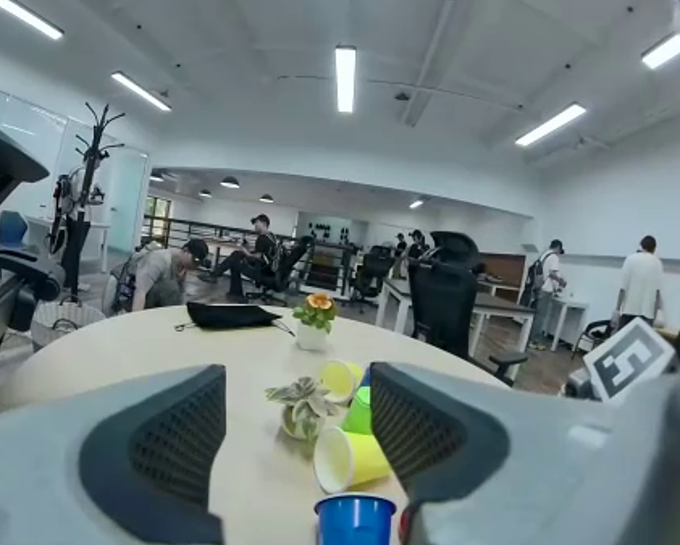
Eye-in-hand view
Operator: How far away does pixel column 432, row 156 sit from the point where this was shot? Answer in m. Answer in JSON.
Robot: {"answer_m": 4.008}
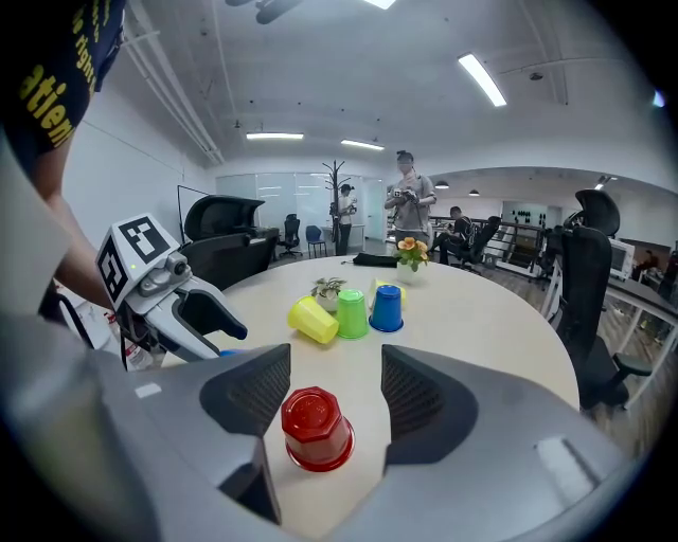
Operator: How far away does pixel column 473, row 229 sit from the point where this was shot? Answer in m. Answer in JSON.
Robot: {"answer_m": 2.127}
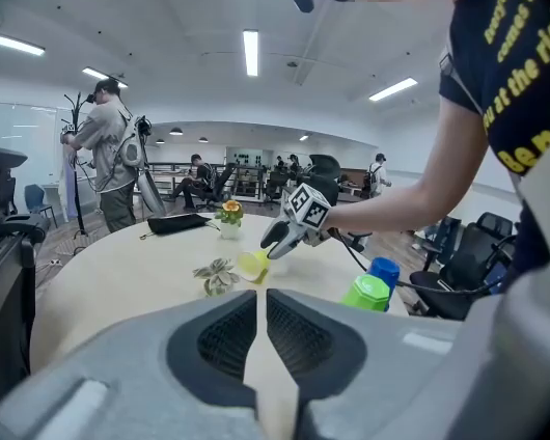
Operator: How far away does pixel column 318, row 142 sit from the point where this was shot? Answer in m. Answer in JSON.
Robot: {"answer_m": 4.780}
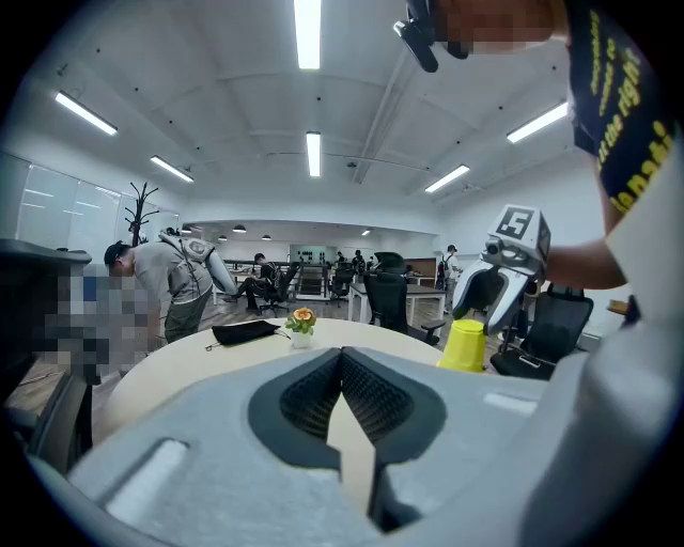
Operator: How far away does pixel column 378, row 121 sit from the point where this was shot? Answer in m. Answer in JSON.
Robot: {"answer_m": 2.157}
